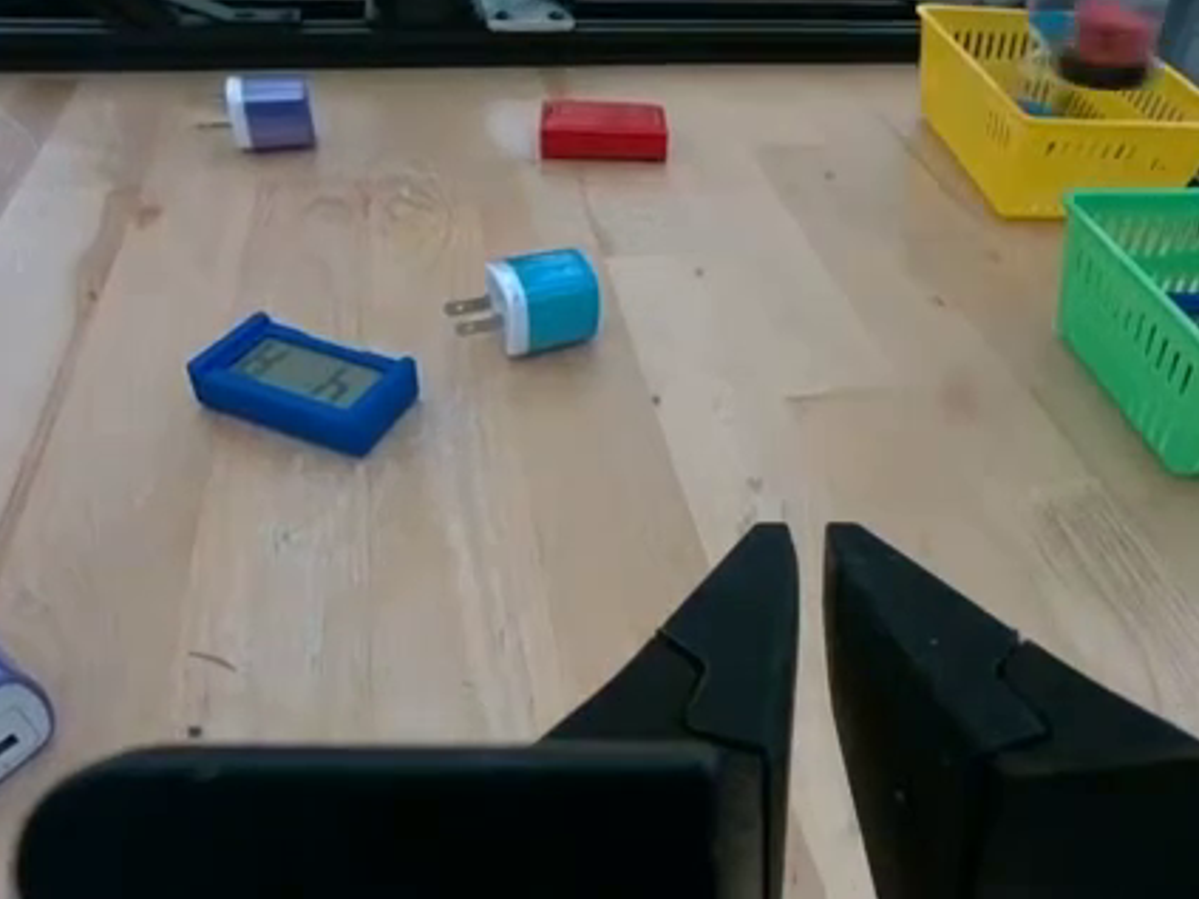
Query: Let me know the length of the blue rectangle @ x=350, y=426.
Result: Roughly 6.5 centimetres at its longest.
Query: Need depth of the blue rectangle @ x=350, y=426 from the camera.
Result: Estimated at 28.0 centimetres.
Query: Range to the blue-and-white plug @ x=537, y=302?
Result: I'd estimate 31.7 centimetres.
